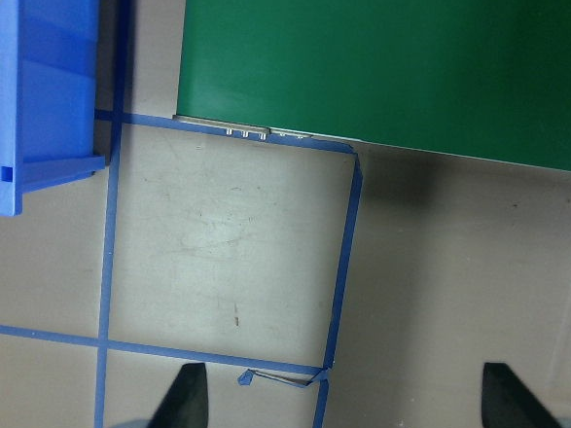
Give the distance from the end effector fingertips to the blue bin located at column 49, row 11. I need it in m. Round it. Number only.
Answer:
0.35
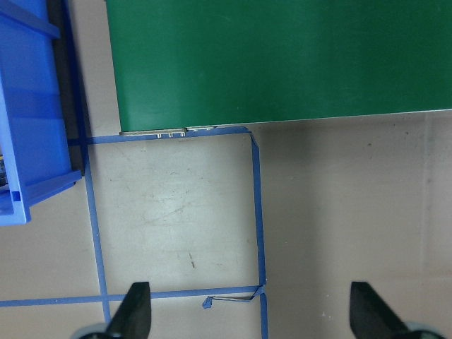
Give the distance from the end effector fingertips to the blue bin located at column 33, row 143. I need it in m. Round it. Number only.
Answer:
0.33
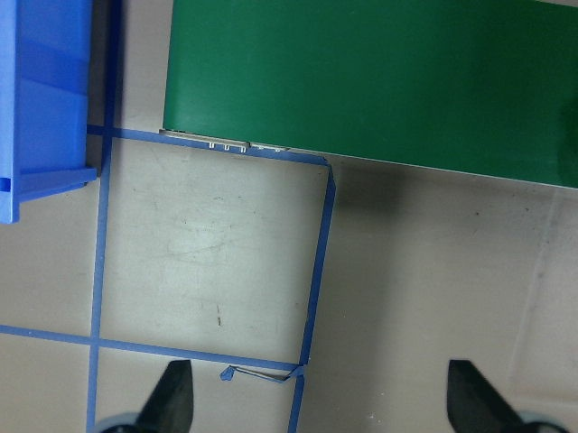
Give the distance from the end effector fingertips to the blue bin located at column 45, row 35. I need it in m. Round it. Number only.
Answer:
0.35
